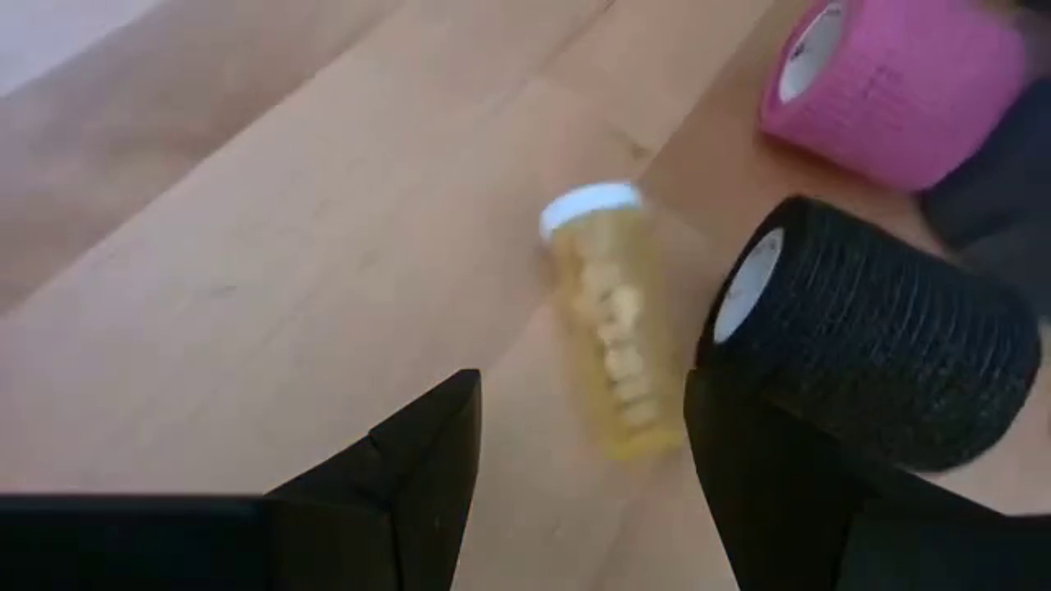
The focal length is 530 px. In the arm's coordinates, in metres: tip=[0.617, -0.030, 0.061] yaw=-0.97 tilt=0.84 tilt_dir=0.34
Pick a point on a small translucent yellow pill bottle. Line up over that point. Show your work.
Small translucent yellow pill bottle: pixel (611, 339)
Spot straight below the gripper: (537, 427)
Gap right in the image: about 0.017 m
Gap up in the image: about 0.022 m
Image right, in the arm's axes = (cos(yaw), sin(yaw)) = (cos(-0.97), sin(-0.97)) = (0.565, -0.825)
Image up, in the arm's axes = (-sin(yaw), cos(yaw)) = (0.825, 0.565)
Move = gap right * image right + gap up * image up = 0.017 * (0.565, -0.825) + 0.022 * (0.825, 0.565) = (0.028, -0.002) m
Goal = tip + move = (0.617, -0.030) + (0.028, -0.002) = (0.645, -0.032) m
Length of the move = sqrt(0.028^2 + (-0.002)^2) = 0.028 m
Lined up already (within 0.02 m)? 0.028 >= 0.02, so no
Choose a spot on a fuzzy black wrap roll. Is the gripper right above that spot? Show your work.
Fuzzy black wrap roll: pixel (854, 322)
Spot straight below the gripper: (537, 427)
Gap right in the image: about 0.059 m
Gap up in the image: about 0.015 m
Image right, in the arm's axes = (cos(yaw), sin(yaw)) = (cos(-0.97), sin(-0.97)) = (0.565, -0.825)
Image up, in the arm's axes = (-sin(yaw), cos(yaw)) = (0.825, 0.565)
Move = gap right * image right + gap up * image up = 0.059 * (0.565, -0.825) + 0.015 * (0.825, 0.565) = (0.046, -0.040) m
Goal = tip + move = (0.617, -0.030) + (0.046, -0.040) = (0.663, -0.070) m
Length of the move = sqrt(0.046^2 + (-0.040)^2) = 0.061 m
Lined up (within 0.02 m)? 0.061 >= 0.02, so no
